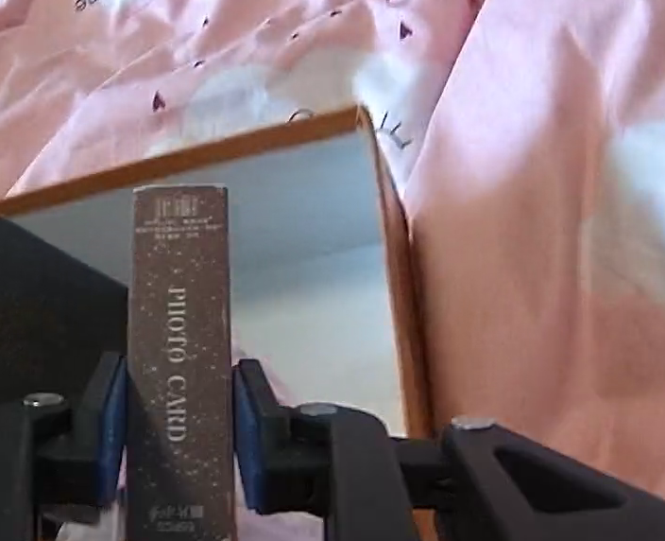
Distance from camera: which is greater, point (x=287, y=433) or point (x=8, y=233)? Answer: Point (x=8, y=233)
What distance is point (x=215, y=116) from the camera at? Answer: Around 48.5 cm
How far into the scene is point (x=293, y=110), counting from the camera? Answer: Around 48.0 cm
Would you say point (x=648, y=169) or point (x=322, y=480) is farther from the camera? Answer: Point (x=648, y=169)
